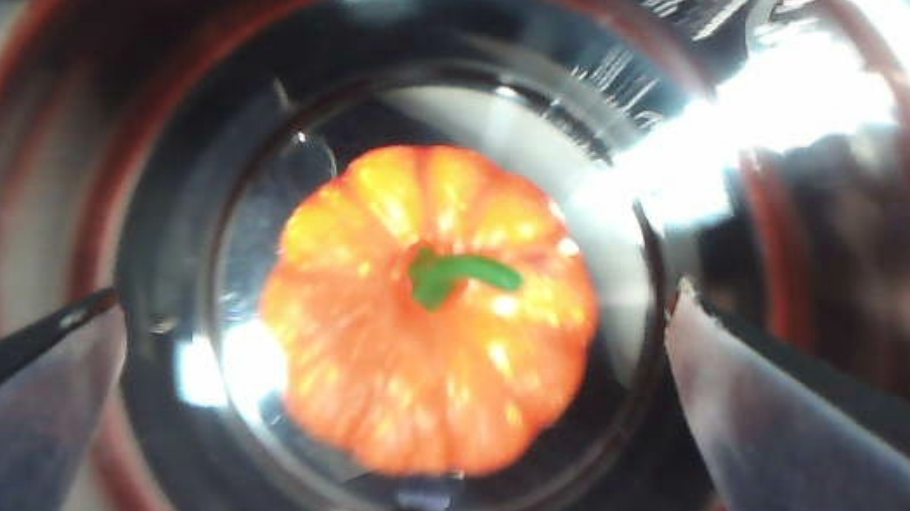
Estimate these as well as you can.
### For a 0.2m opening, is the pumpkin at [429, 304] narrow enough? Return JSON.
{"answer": true}

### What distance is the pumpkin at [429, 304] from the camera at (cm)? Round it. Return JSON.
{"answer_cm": 17}

